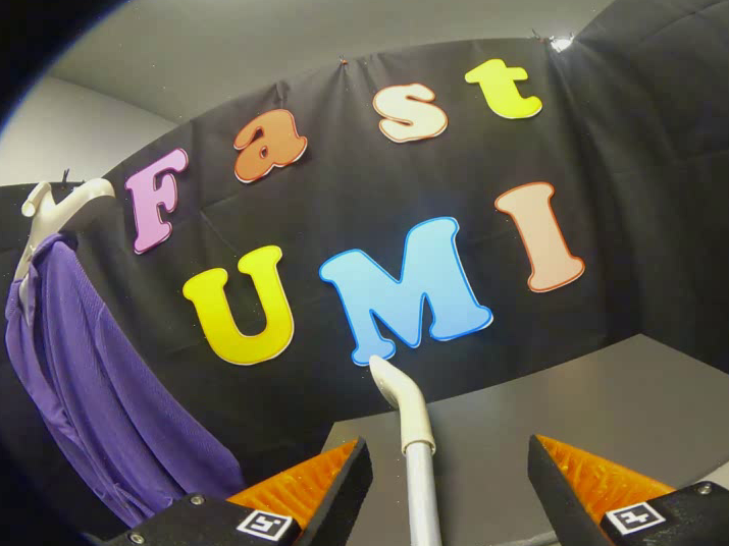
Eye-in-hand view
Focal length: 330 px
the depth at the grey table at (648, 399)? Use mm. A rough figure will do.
220
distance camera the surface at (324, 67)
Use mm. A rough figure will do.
856
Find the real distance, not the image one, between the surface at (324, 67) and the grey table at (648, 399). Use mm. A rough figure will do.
1175
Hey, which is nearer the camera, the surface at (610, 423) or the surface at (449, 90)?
surface at (610, 423)
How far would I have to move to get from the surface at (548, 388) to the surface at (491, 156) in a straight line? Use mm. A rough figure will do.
660
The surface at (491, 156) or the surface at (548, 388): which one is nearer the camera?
surface at (548, 388)
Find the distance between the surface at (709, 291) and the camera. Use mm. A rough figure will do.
450
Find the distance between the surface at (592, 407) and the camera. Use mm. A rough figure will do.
261
